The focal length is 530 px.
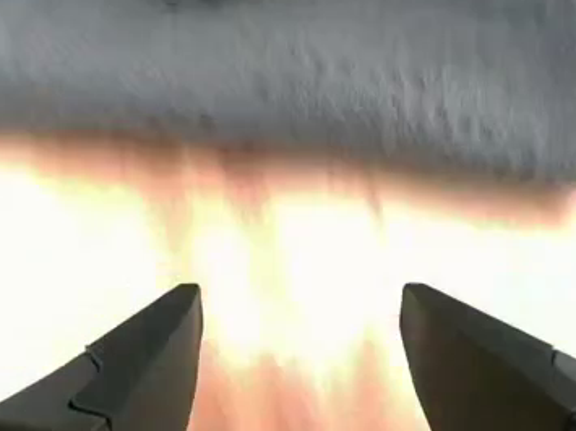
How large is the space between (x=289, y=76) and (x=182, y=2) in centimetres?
3.3

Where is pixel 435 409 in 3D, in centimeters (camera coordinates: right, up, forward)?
(2.5, -3.3, 9.1)

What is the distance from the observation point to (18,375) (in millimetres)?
113

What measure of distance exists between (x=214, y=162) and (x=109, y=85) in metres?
0.032

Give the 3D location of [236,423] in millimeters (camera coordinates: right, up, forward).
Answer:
(-12, -46, 114)

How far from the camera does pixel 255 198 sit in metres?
0.134

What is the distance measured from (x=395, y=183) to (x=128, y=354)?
0.094 meters

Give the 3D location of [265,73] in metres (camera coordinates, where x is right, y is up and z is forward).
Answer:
(-0.006, 0.034, 0.125)

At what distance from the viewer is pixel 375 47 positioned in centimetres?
13.2

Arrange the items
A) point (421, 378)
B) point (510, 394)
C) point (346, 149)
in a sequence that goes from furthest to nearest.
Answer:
point (346, 149)
point (421, 378)
point (510, 394)

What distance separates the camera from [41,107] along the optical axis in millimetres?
122

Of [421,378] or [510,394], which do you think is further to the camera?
[421,378]

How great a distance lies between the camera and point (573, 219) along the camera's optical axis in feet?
0.486

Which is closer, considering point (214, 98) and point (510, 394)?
point (510, 394)

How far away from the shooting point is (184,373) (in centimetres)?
8.6

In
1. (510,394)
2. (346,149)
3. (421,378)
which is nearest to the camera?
(510,394)

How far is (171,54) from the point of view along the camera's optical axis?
0.408 ft

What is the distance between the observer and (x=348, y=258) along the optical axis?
0.134 m

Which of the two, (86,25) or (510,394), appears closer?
(510,394)

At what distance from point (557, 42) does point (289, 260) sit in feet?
0.286

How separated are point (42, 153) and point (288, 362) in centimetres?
8.0

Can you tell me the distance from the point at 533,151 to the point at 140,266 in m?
0.101

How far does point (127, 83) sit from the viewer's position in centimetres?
12.2
